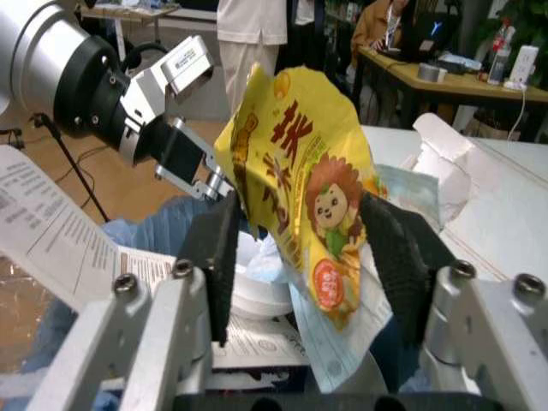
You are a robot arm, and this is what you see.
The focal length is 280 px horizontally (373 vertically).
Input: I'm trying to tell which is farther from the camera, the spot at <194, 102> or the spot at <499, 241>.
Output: The spot at <194, 102>.
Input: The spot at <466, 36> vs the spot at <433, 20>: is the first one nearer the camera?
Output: No.
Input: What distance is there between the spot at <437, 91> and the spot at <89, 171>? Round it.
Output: Roughly 2.2 metres.
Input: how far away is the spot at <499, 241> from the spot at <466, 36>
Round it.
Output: Roughly 2.9 metres.
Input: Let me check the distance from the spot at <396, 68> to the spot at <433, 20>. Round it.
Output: Roughly 0.4 metres.
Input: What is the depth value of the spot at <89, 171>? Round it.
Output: Roughly 2.0 metres.
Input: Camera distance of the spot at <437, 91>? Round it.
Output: Roughly 1.4 metres.
